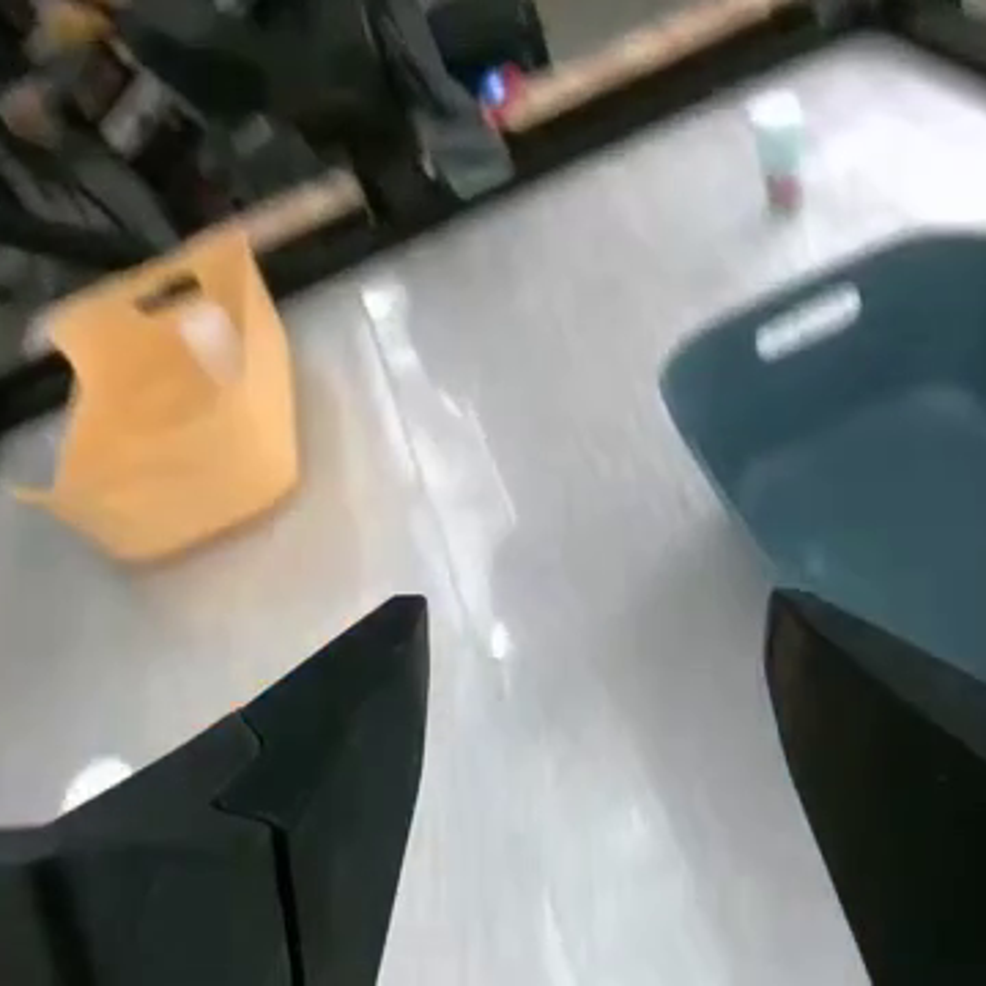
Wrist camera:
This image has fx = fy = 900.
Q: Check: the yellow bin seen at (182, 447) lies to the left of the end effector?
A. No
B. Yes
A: B.
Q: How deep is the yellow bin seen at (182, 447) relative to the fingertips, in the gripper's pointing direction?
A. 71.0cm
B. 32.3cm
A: B.
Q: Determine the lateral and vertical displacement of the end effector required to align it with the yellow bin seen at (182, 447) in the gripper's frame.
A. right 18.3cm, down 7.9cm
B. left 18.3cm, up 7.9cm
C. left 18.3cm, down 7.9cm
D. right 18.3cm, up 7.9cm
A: C.
